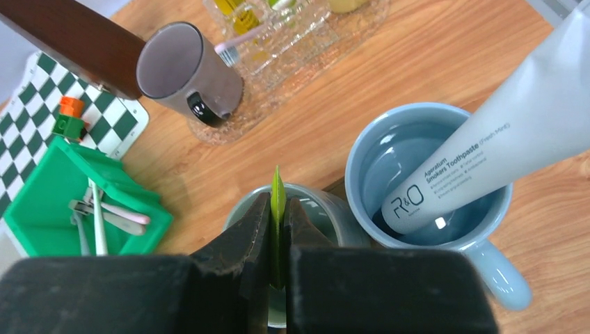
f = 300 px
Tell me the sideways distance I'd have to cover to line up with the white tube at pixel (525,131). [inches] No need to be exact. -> 4 inches to the right
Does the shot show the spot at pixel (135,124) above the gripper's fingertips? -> Yes
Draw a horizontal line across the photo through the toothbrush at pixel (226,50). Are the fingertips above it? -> No
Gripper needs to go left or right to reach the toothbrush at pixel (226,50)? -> Left
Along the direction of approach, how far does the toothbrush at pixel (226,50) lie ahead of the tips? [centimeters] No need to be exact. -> 12 centimeters
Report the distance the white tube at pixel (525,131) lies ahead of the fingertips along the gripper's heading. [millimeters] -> 14 millimeters
